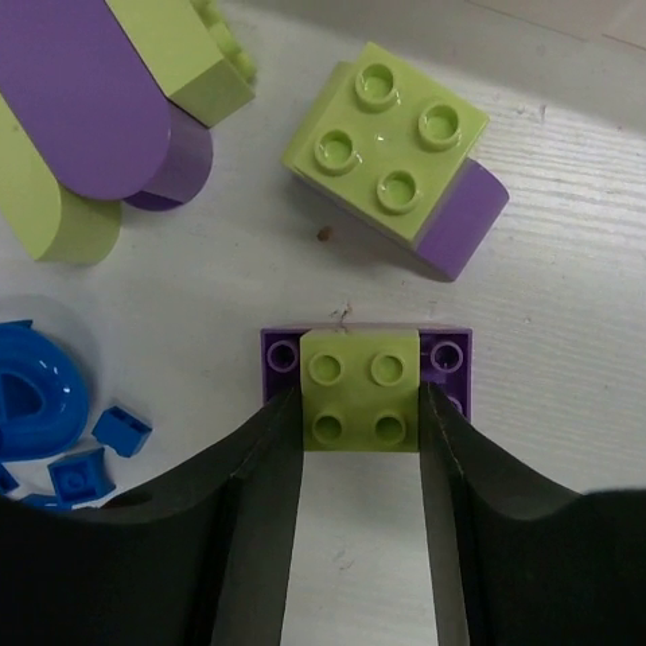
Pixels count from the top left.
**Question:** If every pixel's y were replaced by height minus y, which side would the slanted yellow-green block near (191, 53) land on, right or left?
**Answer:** Left

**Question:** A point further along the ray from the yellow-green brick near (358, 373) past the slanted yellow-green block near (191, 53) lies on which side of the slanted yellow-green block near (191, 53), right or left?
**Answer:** Left

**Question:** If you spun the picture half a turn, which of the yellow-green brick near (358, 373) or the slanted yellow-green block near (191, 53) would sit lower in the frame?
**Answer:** The slanted yellow-green block

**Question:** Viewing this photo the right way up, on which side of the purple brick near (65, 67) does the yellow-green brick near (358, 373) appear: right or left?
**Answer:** Right

